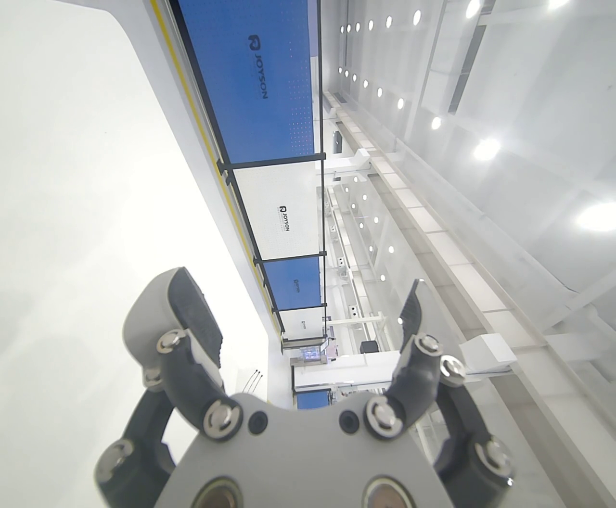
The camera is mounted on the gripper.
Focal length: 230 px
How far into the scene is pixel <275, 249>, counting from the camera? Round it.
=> The depth is 2.55m.
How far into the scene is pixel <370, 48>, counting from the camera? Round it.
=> The depth is 5.38m.
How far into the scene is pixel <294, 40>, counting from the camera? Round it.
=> The depth is 1.52m.
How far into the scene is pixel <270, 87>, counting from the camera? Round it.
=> The depth is 1.64m.
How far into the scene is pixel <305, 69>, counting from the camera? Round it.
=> The depth is 1.62m.
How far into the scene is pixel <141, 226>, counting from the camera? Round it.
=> The depth is 0.28m.
